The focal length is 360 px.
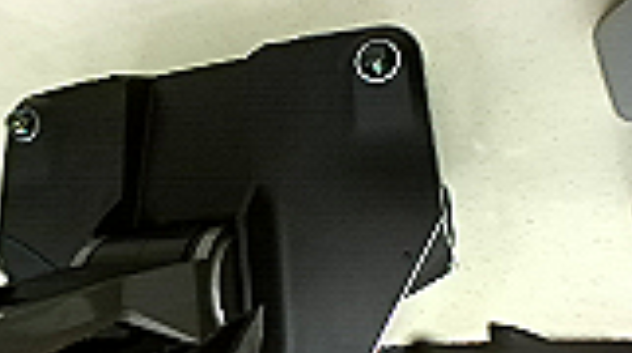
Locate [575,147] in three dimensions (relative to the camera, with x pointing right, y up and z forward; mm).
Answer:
(469, 53, 633)

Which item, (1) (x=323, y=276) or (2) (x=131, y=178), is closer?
(1) (x=323, y=276)

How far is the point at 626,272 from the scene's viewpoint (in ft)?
1.97

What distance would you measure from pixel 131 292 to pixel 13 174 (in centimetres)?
42.8

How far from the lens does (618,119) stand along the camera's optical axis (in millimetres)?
629

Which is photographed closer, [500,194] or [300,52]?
[300,52]

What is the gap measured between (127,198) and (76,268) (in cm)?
16.4

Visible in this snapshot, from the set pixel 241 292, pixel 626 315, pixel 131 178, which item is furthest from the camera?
pixel 626 315

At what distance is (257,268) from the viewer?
1.381 ft

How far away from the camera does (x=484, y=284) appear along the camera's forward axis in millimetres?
638

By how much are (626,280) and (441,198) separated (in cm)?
45.6

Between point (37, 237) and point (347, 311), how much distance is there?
46.4 centimetres

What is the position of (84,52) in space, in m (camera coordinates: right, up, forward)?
(-0.572, 0.306, 0.882)

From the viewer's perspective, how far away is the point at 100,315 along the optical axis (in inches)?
10.05

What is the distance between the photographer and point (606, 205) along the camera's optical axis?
61.5 centimetres

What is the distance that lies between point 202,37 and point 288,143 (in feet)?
1.70

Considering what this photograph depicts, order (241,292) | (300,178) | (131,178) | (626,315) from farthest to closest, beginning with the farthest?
(626,315)
(131,178)
(300,178)
(241,292)

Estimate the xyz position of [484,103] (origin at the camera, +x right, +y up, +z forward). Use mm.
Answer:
(320, 138, 667)

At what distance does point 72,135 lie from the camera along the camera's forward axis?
21.03 inches

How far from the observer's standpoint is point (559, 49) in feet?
2.15

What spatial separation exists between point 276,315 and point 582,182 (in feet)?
1.92

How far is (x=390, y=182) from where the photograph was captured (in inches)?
16.60

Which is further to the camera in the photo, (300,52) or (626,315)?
(626,315)
